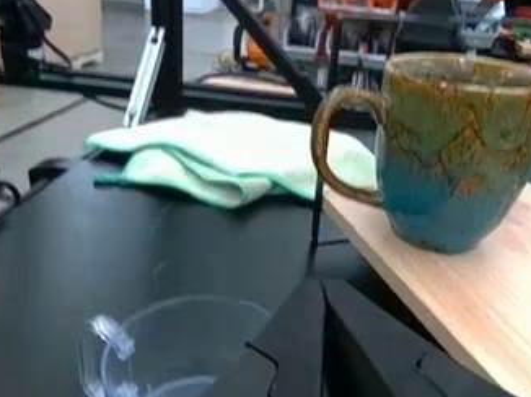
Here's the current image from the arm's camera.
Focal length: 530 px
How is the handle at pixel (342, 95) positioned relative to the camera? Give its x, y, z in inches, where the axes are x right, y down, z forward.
1.8, -2.8, 12.4
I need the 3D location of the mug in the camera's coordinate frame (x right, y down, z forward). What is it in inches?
4.2, -2.2, 11.2
